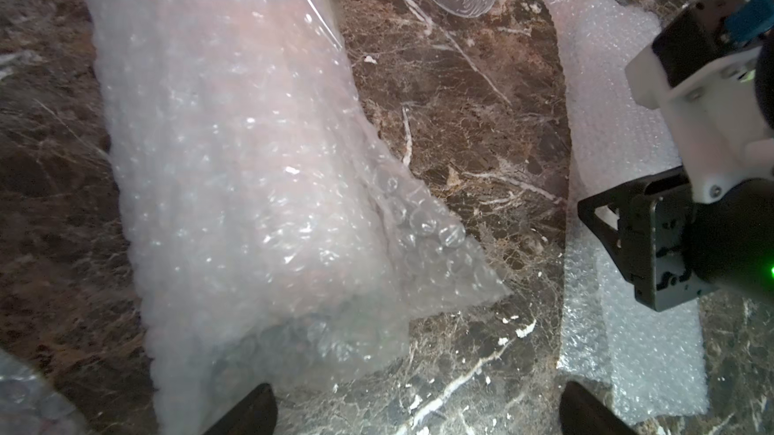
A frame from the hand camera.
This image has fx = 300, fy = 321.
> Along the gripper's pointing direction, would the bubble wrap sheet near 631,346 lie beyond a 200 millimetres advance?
no
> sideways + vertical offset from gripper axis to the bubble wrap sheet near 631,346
It's 18.9 centimetres to the right and 11.5 centimetres down in the gripper's frame.
